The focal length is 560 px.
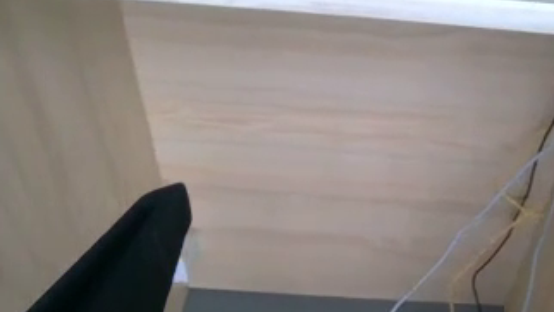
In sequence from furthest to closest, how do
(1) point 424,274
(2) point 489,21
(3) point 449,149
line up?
(1) point 424,274, (3) point 449,149, (2) point 489,21

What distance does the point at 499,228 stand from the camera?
109.2 cm

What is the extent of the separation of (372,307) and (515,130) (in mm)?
547

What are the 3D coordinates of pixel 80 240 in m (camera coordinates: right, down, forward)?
(-0.263, 0.118, 0.825)

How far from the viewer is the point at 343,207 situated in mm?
1132

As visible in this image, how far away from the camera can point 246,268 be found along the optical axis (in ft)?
4.242

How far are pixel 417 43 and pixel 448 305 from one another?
659 millimetres

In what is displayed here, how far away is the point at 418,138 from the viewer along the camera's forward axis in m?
1.002

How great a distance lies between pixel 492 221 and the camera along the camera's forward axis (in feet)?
3.560

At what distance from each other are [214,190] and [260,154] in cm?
13.8

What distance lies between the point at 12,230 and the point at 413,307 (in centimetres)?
88.2

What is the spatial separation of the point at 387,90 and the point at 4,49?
0.551 meters

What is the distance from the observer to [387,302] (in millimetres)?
1287

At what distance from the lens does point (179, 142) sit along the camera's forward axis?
1.088 m

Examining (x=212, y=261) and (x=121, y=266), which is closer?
(x=121, y=266)

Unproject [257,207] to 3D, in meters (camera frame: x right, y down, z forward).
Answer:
(-0.035, 0.105, 1.166)

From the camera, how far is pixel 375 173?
106.5 cm

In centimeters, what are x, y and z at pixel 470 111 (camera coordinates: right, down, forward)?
(33.0, -7.7, 95.2)

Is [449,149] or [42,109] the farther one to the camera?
[449,149]

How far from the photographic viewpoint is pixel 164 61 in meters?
0.987

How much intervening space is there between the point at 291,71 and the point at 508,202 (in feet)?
1.576

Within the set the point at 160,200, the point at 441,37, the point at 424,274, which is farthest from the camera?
the point at 424,274

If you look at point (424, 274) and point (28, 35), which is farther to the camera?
point (424, 274)
